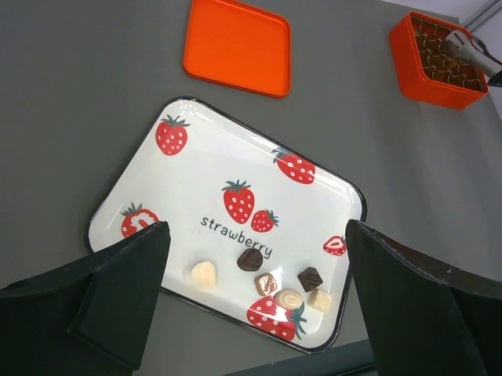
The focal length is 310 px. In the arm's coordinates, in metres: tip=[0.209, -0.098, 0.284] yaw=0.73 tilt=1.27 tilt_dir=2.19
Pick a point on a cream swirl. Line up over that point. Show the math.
Cream swirl: at (288, 298)
Where the gripper would land: (188, 277)
Error right in the image ~ 0.132 m
Error up in the image ~ -0.022 m
Image right, in the arm's axes = (cos(yaw), sin(yaw)) = (cos(0.73), sin(0.73)) = (0.745, 0.667)
Image up, in the arm's axes = (-sin(yaw), cos(yaw)) = (-0.667, 0.745)
Move = error right * image right + error up * image up = 0.132 * (0.745, 0.667) + (-0.022) * (-0.667, 0.745) = (0.113, 0.072) m
New position = tip + move = (0.209, -0.098) + (0.113, 0.072) = (0.322, -0.026) m
Length of the move = sqrt(0.113**2 + 0.072**2) = 0.134 m
Lined up to begin with (within 0.02 m)? 0.134 >= 0.02, so no
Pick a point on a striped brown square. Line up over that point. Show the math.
Striped brown square: at (266, 283)
Where the gripper would land: (188, 277)
Error right in the image ~ 0.101 m
Error up in the image ~ -0.004 m
Image right, in the arm's axes = (cos(yaw), sin(yaw)) = (cos(0.73), sin(0.73)) = (0.745, 0.667)
Image up, in the arm's axes = (-sin(yaw), cos(yaw)) = (-0.667, 0.745)
Move = error right * image right + error up * image up = 0.101 * (0.745, 0.667) + (-0.004) * (-0.667, 0.745) = (0.078, 0.064) m
New position = tip + move = (0.209, -0.098) + (0.078, 0.064) = (0.287, -0.034) m
Length of the move = sqrt(0.078**2 + 0.064**2) = 0.101 m
Lined up to begin with (within 0.02 m)? 0.101 >= 0.02, so no
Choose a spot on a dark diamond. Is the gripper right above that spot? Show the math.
Dark diamond: at (310, 277)
Where the gripper would land: (188, 277)
Error right in the image ~ 0.164 m
Error up in the image ~ 0.005 m
Image right, in the arm's axes = (cos(yaw), sin(yaw)) = (cos(0.73), sin(0.73)) = (0.745, 0.667)
Image up, in the arm's axes = (-sin(yaw), cos(yaw)) = (-0.667, 0.745)
Move = error right * image right + error up * image up = 0.164 * (0.745, 0.667) + 0.005 * (-0.667, 0.745) = (0.119, 0.113) m
New position = tip + move = (0.209, -0.098) + (0.119, 0.113) = (0.328, 0.015) m
Length of the move = sqrt(0.119**2 + 0.113**2) = 0.164 m
Lined up (within 0.02 m)? 0.164 >= 0.02, so no
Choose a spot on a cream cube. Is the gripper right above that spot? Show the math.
Cream cube: at (319, 299)
Where the gripper would land: (188, 277)
Error right in the image ~ 0.179 m
Error up in the image ~ -0.023 m
Image right, in the arm's axes = (cos(yaw), sin(yaw)) = (cos(0.73), sin(0.73)) = (0.745, 0.667)
Image up, in the arm's axes = (-sin(yaw), cos(yaw)) = (-0.667, 0.745)
Move = error right * image right + error up * image up = 0.179 * (0.745, 0.667) + (-0.023) * (-0.667, 0.745) = (0.149, 0.102) m
New position = tip + move = (0.209, -0.098) + (0.149, 0.102) = (0.358, 0.004) m
Length of the move = sqrt(0.149**2 + 0.102**2) = 0.181 m
Lined up (within 0.02 m)? 0.181 >= 0.02, so no
